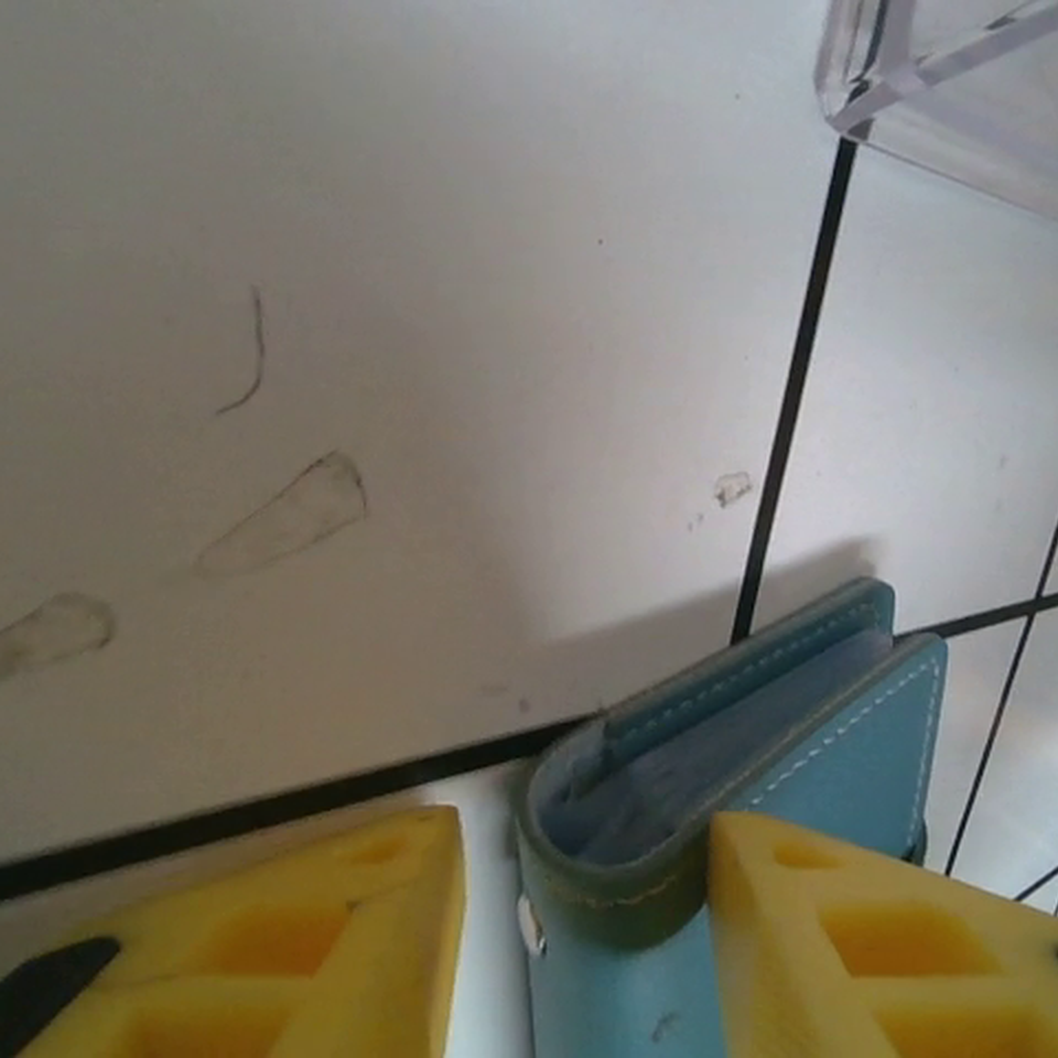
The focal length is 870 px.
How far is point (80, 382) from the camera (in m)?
0.062
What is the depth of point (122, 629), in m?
0.069
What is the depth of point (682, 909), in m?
0.091
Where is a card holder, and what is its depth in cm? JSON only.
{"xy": [805, 726], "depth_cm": 10.9}
